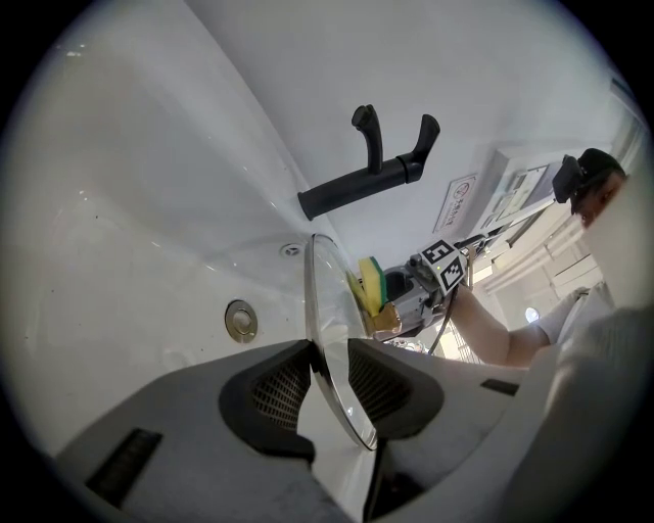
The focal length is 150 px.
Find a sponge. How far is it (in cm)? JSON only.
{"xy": [373, 278], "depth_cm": 24.4}
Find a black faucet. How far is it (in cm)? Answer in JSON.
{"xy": [382, 175], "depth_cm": 18.8}
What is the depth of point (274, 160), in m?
0.158
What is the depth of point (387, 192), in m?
0.340
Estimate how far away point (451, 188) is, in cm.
36.1
